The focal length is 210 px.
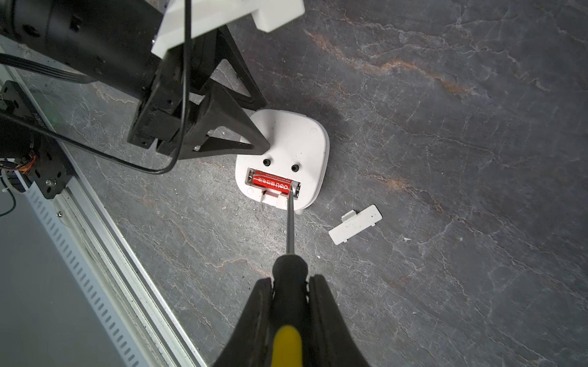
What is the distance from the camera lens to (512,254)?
191 mm

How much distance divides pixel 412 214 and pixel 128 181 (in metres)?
0.38

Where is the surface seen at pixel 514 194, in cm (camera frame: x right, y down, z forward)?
(20.7, 1.4, 18.9)

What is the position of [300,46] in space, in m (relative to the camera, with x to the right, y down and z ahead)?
(0.013, -0.137, 0.231)

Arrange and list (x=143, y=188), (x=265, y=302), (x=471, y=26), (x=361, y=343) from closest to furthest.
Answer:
(x=265, y=302)
(x=471, y=26)
(x=361, y=343)
(x=143, y=188)

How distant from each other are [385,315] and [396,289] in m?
0.03

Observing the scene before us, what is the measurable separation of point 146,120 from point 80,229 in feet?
1.10

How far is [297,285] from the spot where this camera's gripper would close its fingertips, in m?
0.02

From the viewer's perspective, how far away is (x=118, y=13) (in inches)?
4.57

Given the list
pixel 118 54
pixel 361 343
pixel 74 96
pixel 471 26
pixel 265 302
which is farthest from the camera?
pixel 74 96

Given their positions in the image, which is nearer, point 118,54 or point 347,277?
point 118,54

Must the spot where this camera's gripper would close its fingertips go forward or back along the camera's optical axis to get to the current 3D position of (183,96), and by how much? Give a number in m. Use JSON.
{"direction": "forward", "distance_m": 0.024}

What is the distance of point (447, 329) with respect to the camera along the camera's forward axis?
208mm

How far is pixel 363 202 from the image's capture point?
222 millimetres

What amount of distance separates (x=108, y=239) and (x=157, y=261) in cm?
9.7

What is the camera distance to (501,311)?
196 millimetres

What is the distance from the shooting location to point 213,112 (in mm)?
140

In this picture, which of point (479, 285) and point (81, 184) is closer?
point (479, 285)

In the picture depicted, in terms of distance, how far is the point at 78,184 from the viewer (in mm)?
330

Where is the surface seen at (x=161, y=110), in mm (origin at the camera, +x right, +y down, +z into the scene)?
(-79, -38, 126)

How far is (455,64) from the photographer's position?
195 millimetres

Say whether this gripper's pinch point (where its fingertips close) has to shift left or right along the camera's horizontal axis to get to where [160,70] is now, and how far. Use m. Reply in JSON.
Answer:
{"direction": "left", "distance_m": 0.076}

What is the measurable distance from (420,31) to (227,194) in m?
0.27

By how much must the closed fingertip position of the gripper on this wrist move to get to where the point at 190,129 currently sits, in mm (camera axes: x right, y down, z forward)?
(-70, -82, 48)

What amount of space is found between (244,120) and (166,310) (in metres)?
0.29

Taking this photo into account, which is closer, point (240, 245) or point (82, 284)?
point (240, 245)

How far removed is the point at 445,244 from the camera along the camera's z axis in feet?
0.67
